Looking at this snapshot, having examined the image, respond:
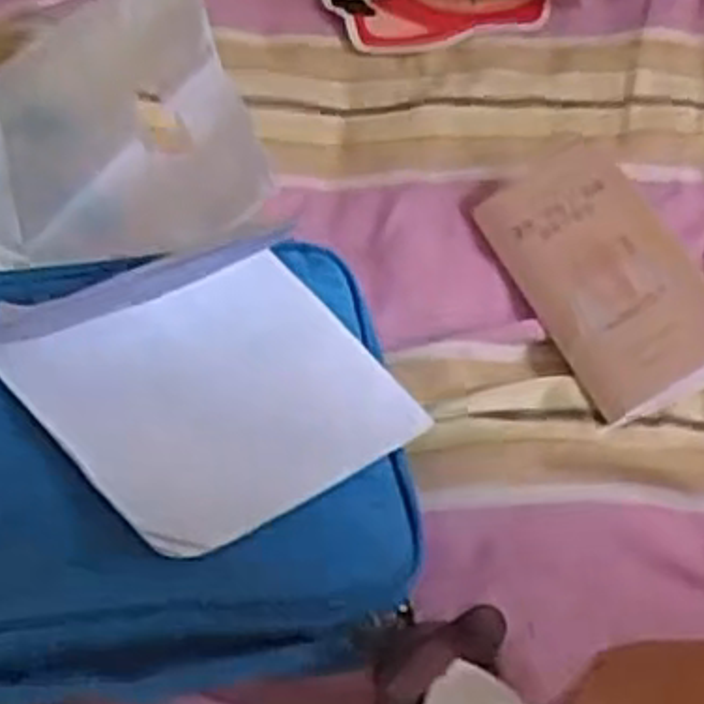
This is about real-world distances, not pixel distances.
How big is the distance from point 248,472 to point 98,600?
0.08m

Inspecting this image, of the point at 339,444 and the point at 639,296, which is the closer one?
the point at 339,444

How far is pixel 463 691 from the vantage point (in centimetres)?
45.9

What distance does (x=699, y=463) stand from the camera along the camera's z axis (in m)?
0.64

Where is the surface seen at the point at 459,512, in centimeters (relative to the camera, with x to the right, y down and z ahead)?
(5.6, 8.3, 62.7)

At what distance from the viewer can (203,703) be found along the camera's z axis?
57.4 cm

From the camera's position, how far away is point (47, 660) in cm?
51.0

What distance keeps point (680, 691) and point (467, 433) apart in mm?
253

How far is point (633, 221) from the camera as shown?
69.6 centimetres

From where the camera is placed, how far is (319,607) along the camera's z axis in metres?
0.51

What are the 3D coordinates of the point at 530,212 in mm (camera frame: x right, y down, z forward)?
(104, -81, 708)

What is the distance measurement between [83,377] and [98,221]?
20.6cm

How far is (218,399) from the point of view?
53.5 centimetres

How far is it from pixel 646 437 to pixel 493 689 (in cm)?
23.0

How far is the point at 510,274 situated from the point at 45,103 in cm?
29.7

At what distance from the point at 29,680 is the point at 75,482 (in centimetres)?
9.3

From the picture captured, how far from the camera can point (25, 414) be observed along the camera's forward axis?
51.5 centimetres

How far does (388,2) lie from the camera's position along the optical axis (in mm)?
834

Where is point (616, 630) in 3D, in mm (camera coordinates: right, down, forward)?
(131, 137, 598)
